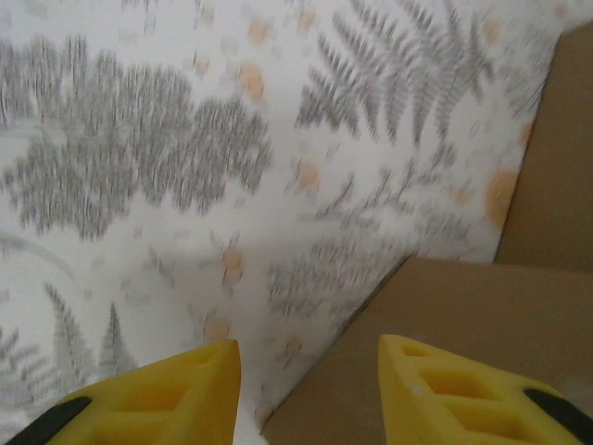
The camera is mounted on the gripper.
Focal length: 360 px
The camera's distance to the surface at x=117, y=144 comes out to 0.168 m.
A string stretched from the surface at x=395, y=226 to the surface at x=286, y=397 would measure 0.116 m.
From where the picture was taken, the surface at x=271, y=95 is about 0.196 m away.
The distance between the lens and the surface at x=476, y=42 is 0.250 m.
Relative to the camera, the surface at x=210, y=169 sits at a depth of 0.183 m.
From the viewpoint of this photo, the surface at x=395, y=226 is 0.221 m away.
